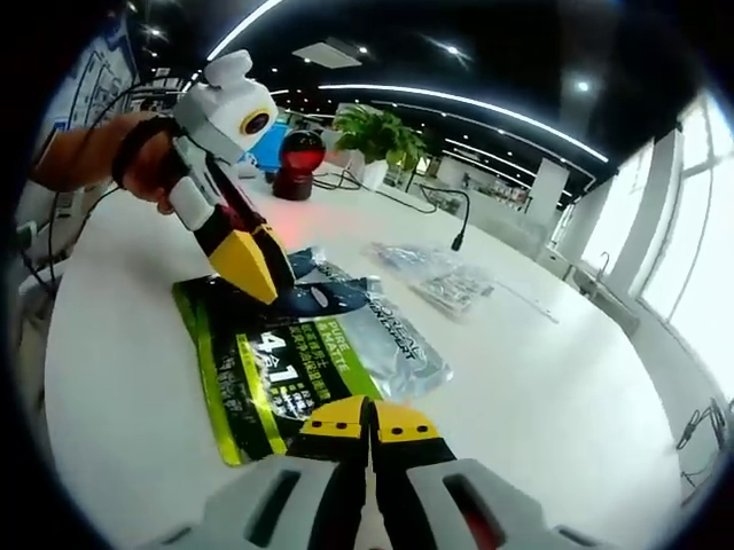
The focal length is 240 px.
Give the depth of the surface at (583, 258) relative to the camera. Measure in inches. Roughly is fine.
About 113 inches
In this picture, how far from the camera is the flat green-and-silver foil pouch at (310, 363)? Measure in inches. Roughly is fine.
About 5 inches
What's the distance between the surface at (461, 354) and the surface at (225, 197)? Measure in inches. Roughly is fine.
About 9 inches
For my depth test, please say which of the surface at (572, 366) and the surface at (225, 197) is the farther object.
The surface at (572, 366)
